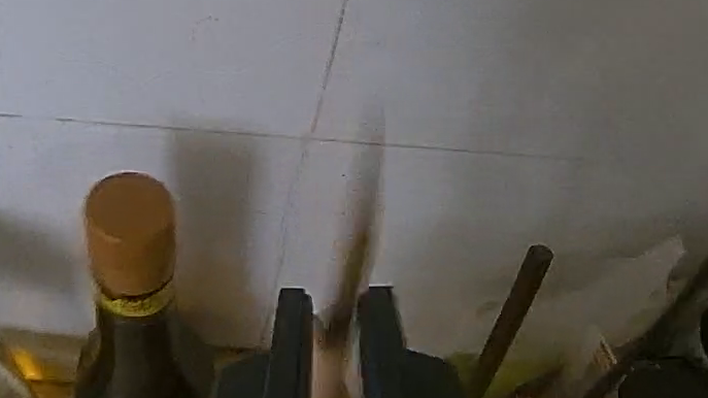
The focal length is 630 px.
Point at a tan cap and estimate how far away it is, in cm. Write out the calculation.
Location: (127, 210)
Opposite edges: (129, 172), (129, 296)
Apparent span = 296 - 172 = 124 px
Actual span ≈ 4.1 cm
Depth = focal length × actual span / apparent span = 630 × 4.1 / 124 = 20.8 cm
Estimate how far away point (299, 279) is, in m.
0.297
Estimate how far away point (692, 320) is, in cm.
35.1
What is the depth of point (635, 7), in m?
0.206
